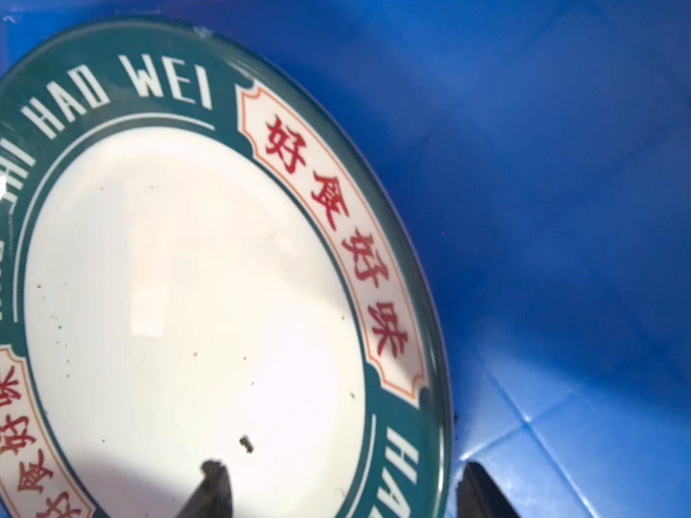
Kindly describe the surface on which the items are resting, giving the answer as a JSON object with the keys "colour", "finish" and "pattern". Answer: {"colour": "blue", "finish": "glossy", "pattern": "crossing diagonal lines"}
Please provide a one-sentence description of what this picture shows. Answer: The picture shows a white plate with a dark green rim bearing white Latin lettering and red Chinese characters, dotted with small dark specks and resting on a glossy blue surface, with the dark tips of a gripper visible at the bottom edge.
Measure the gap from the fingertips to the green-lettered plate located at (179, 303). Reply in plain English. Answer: About 83 mm from the green-lettered plate located at (179, 303).
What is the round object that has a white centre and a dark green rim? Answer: It is a plate or shallow dish.
